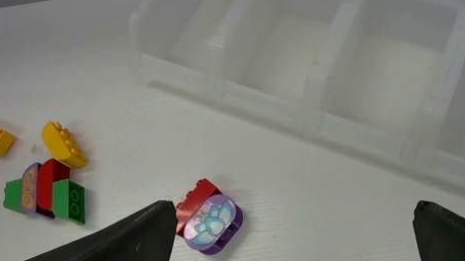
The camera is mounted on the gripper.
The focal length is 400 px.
**Question:** Which one is physically more compact, the tray at (x=372, y=135) or the yellow brick at (x=64, y=144)?
**Answer:** yellow brick

**Question:** To land on the yellow brick at (x=64, y=144), should the red brick at (x=197, y=197) move up or down on screen?
**Answer:** up

**Question:** In this photo, would you say the tray at (x=372, y=135) is down or up from the red brick at (x=197, y=197)?
**Answer:** up

**Question:** What horizontal direction, left or right, takes the yellow brick at (x=64, y=144) to the red brick at (x=197, y=197) in this picture?
**Answer:** right

**Question:** right or left: where does the tray at (x=372, y=135) have to go to get to the yellow brick at (x=64, y=144)?
**Answer:** left

